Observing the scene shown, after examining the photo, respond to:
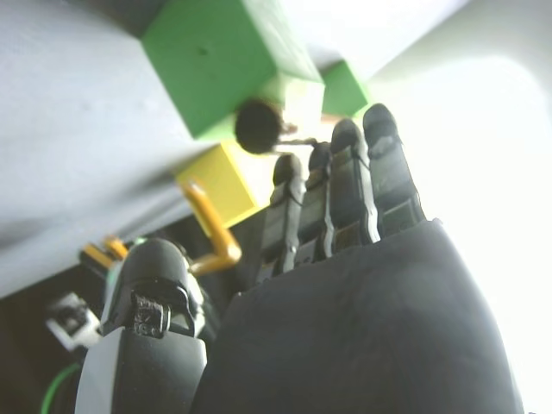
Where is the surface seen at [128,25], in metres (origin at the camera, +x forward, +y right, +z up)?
(0.134, -0.080, 0.094)

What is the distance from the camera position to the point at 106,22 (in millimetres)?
127

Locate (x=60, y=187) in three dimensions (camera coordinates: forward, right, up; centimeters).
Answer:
(27.0, -22.5, 3.1)

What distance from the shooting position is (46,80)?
0.140m

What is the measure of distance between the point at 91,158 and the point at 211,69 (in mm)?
182

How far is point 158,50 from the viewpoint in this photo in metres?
0.141

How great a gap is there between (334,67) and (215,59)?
0.268 metres

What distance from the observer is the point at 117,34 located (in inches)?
5.39

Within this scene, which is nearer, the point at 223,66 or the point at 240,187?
the point at 223,66

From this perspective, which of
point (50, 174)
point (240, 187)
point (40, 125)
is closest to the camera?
point (40, 125)

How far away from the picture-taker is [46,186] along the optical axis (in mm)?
251

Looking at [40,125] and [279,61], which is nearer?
[279,61]

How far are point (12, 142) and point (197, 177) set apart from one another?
25.7 centimetres

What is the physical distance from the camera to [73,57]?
136 mm

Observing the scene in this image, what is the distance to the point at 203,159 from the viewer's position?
1.363 feet

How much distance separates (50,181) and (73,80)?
14.2cm

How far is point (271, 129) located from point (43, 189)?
0.248 m

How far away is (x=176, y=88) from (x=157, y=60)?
18 millimetres

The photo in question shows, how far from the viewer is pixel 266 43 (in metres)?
0.118

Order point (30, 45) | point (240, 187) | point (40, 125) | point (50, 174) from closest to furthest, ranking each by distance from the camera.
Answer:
point (30, 45) < point (40, 125) < point (50, 174) < point (240, 187)

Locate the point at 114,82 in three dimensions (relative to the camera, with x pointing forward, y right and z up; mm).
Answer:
(169, -109, 83)

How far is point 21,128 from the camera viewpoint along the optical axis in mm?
163
